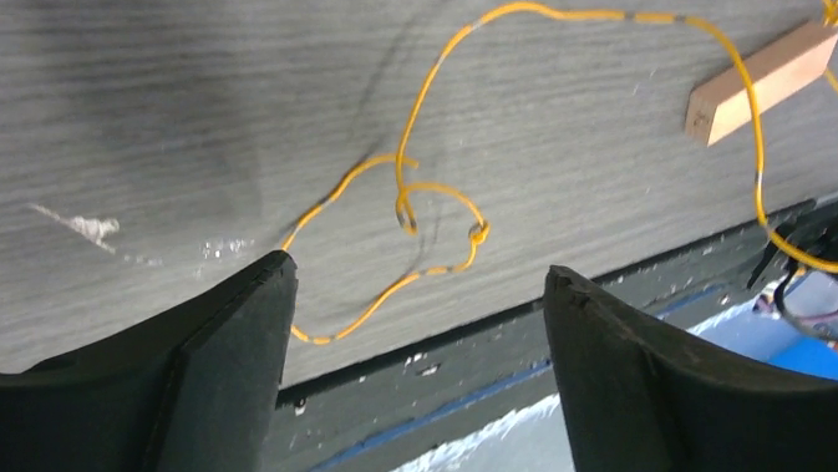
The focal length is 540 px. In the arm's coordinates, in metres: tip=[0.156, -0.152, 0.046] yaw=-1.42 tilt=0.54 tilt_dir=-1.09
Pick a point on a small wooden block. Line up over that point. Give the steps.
Small wooden block: at (790, 62)
Going straight down, the gripper lands at: (359, 193)
Offset right in the image ~ 0.199 m
Offset up in the image ~ 0.007 m
Image right, in the arm's axes = (cos(yaw), sin(yaw)) = (cos(-1.42), sin(-1.42)) = (0.150, -0.989)
Image up, in the arm's axes = (-sin(yaw), cos(yaw)) = (0.989, 0.150)
Move = offset right * image right + offset up * image up = 0.199 * (0.150, -0.989) + 0.007 * (0.989, 0.150) = (0.037, -0.196) m
New position = tip + move = (0.156, -0.152) + (0.037, -0.196) = (0.193, -0.348) m
Length of the move = sqrt(0.037**2 + (-0.196)**2) = 0.199 m
Already lined up (within 0.02 m)? 0.199 >= 0.02, so no
